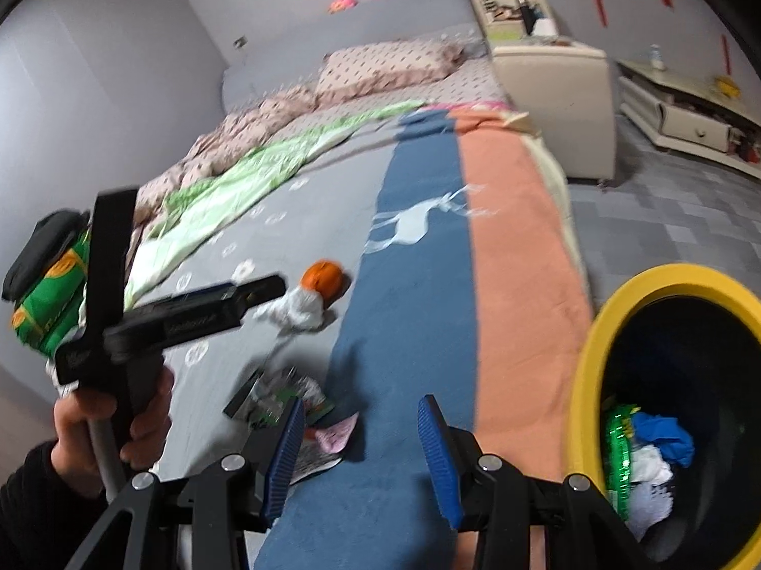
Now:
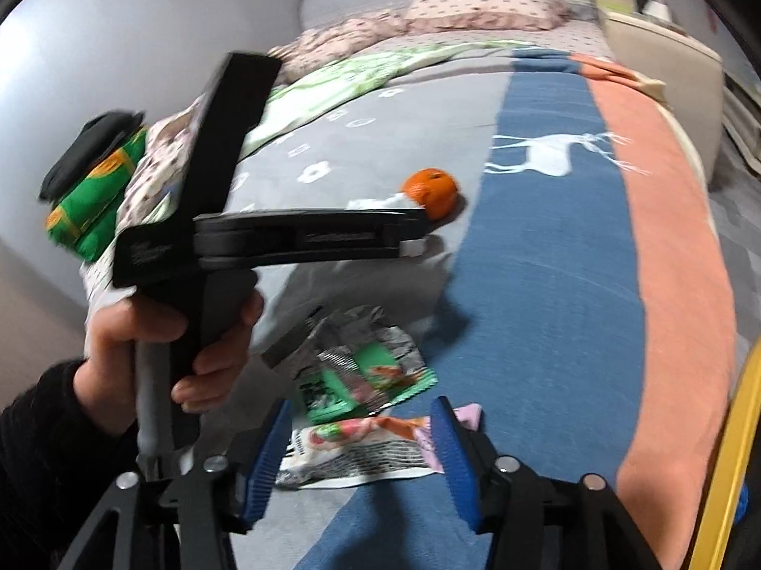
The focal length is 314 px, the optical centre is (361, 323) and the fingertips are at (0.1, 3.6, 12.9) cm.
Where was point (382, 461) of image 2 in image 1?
[308, 462]
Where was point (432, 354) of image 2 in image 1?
[330, 390]
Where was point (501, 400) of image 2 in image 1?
[373, 408]
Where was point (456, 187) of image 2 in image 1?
[340, 271]
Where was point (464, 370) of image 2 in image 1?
[349, 395]
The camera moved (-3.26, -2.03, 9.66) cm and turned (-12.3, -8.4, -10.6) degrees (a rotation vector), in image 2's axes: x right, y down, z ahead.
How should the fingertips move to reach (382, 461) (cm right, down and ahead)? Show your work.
Same point in image 1: (308, 462)
Lens distortion: small
With the camera's turn undone = (308, 462) rotated by (12.3, 8.4, 10.6) degrees = (340, 379)
Shift in y = 379 - 461 = -82 px
Pixels from centre = 379 - 323 = 56 px
Depth = (focal length · move down - pixels from centre · move ahead) / shift = (314 · (-2.03) - 56 · 9.66) / (-82) = (-637.42 - 540.96) / (-82) = -1178.38 / (-82) = 14.4 cm
Right of the camera ≈ 1.0 cm
Down from the camera ≈ 6.8 cm
From the fingertips = (right, down, depth) - fingertips = (1.0, 6.8, 14.4) - (0.1, 3.6, 12.9) = (0.9, 3.2, 1.5) cm
Between the fingers? no
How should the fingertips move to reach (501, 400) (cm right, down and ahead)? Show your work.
Same point in image 1: (373, 408)
Lens distortion: too large to triangulate
Estimated depth ≈ 14.1 cm
Right of the camera ≈ 6.9 cm
Down from the camera ≈ 3.8 cm
From the fingertips = (right, down, depth) - fingertips = (6.9, 3.8, 14.1) - (0.1, 3.6, 12.9) = (6.8, 0.2, 1.2) cm
Between the fingers? no
